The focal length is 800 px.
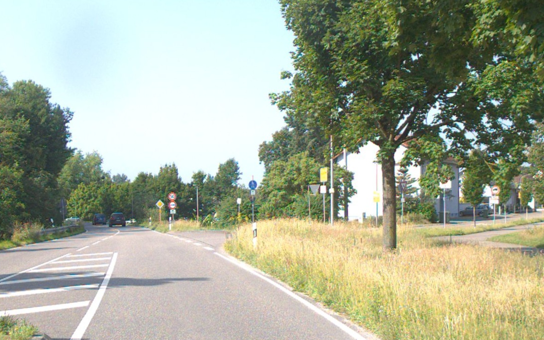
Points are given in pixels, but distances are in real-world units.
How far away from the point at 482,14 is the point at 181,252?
1778 centimetres

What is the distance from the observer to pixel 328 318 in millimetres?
10518

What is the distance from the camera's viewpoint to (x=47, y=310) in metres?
10.8

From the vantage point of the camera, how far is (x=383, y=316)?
10.0 metres

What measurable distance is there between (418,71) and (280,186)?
43500mm

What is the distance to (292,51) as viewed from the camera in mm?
23527

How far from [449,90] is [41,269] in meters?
12.4

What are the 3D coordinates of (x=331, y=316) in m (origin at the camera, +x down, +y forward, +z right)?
(1.90, 10.86, 0.81)

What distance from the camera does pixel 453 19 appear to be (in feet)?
30.3

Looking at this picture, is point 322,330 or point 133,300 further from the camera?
point 133,300

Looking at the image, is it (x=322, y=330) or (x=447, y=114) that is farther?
(x=447, y=114)

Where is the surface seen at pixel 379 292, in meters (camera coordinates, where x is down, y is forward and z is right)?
(1.56, 10.74, 1.43)

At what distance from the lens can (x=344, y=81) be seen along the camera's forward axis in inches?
937

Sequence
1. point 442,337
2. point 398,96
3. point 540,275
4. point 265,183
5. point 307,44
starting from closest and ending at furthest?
point 442,337 < point 540,275 < point 398,96 < point 307,44 < point 265,183

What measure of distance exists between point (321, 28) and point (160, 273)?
7.71 meters

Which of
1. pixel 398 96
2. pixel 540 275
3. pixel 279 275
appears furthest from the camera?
pixel 398 96

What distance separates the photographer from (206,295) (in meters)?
13.1

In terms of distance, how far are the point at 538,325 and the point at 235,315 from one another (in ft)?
13.0

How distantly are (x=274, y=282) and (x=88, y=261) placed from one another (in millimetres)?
7482

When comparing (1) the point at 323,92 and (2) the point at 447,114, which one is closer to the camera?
(2) the point at 447,114

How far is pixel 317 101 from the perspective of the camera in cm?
2434

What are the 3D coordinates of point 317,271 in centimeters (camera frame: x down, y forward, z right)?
(178, 1473, 83)

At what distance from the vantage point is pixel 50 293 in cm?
1297
